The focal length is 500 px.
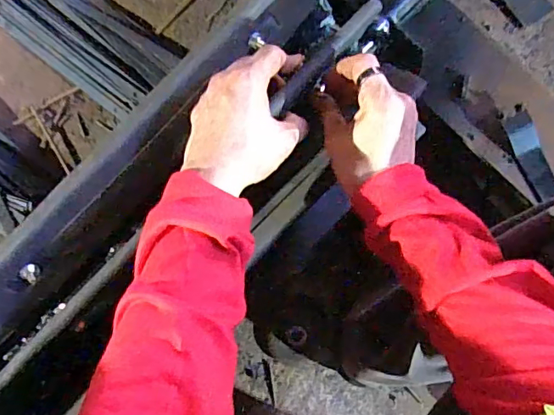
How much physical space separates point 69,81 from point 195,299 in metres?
0.614

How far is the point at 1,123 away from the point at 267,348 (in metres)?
0.538

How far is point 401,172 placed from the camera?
0.375 meters

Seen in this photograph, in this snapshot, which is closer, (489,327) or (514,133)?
(489,327)

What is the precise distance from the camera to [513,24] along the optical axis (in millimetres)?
729

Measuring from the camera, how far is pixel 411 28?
535 mm

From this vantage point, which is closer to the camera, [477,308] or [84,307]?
[477,308]

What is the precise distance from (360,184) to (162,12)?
1.888 ft

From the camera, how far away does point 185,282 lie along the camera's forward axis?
13.06 inches

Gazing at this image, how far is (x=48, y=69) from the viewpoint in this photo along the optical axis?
83.1cm

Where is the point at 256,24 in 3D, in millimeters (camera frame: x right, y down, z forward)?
(-18, -163, 458)

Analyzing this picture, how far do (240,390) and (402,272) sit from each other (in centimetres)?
42.9

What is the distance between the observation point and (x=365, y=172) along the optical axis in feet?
1.240

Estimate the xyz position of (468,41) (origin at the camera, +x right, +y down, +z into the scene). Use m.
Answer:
(0.201, -0.174, 0.524)

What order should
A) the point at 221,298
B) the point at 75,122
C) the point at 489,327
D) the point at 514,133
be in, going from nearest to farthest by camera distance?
the point at 489,327 < the point at 221,298 < the point at 514,133 < the point at 75,122

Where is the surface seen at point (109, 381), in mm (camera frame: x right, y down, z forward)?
(-98, 102, 297)

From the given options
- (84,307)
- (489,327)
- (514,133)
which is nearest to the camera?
(489,327)

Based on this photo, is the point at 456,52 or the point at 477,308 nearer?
the point at 477,308

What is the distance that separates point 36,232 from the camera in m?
0.450

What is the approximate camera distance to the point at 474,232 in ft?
1.235

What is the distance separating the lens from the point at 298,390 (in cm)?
69.9

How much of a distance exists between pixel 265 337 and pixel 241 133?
1.382ft

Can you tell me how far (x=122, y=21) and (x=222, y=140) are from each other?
556 mm
